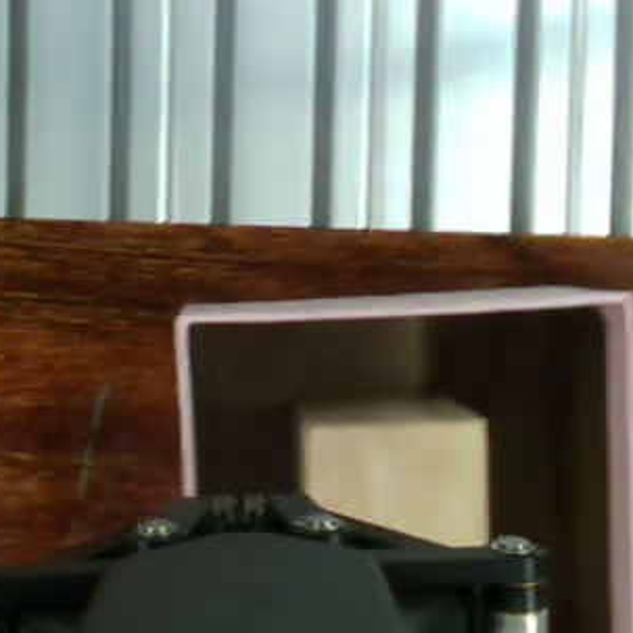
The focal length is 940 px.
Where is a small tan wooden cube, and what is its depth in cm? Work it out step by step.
Position in the image: (393, 475)
Edge pixels: (301, 474), (487, 474)
Apparent span = 487 - 301 = 186 px
Physical span ≈ 6.2 cm
Depth = focal length · physical span / apparent span = 940 · 6.2 / 186 = 31.3 cm
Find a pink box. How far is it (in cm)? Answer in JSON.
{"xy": [523, 352], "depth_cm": 37.5}
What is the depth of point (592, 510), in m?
0.340
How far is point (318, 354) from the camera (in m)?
0.372
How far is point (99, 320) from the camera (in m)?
0.371
